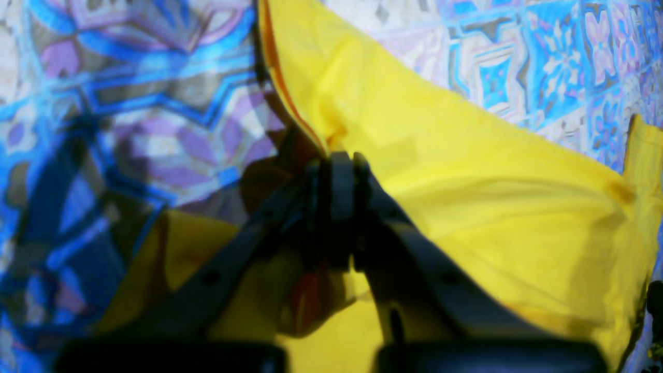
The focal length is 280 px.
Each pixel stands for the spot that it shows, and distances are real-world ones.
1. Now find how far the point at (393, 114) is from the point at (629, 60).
35.0 centimetres or so.
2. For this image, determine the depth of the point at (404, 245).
The point at (404, 245) sits about 7.3 centimetres away.
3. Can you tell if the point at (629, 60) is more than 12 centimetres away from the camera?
Yep
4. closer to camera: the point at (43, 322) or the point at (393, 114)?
The point at (43, 322) is nearer the lens.
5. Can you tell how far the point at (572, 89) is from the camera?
About 23.6 centimetres.
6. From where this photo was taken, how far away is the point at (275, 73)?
Its depth is about 11.2 centimetres.
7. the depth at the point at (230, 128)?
About 10.7 centimetres.
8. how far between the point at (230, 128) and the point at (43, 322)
Looks like 8.4 centimetres.
